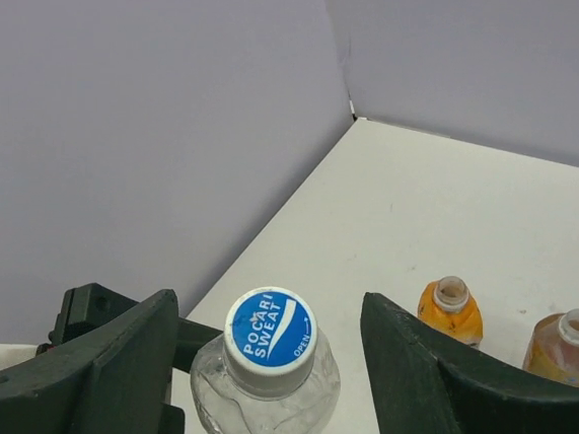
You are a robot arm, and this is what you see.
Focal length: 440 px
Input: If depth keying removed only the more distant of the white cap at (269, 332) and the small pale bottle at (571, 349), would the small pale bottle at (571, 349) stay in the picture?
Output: no
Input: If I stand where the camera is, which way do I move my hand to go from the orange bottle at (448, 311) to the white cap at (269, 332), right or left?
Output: left
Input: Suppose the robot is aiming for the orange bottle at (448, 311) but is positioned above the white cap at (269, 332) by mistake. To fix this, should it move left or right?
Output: right
